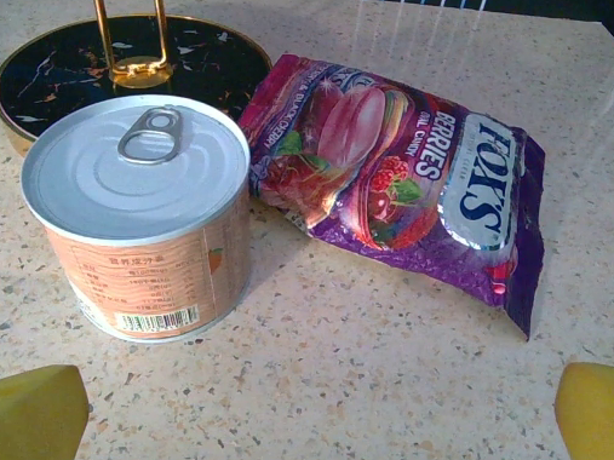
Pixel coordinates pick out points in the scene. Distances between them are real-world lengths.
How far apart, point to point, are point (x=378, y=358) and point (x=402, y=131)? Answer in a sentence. Point (x=402, y=131) lies at a distance from point (x=378, y=358) of about 0.108 m.
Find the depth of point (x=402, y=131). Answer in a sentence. Relative to the camera, point (x=402, y=131) sits at a depth of 0.228 m.
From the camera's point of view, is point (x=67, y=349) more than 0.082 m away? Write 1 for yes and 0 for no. 1
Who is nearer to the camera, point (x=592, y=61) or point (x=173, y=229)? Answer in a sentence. When point (x=592, y=61) and point (x=173, y=229) are compared by distance to the camera, the closer is point (x=173, y=229).
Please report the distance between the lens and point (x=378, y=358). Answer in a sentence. Point (x=378, y=358) sits 0.187 m from the camera.
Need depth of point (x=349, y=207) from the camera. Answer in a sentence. In camera coordinates, point (x=349, y=207) has a depth of 0.208 m.
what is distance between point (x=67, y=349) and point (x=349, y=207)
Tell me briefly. Straight-line distance, point (x=67, y=349) to point (x=349, y=207): 0.125 m.
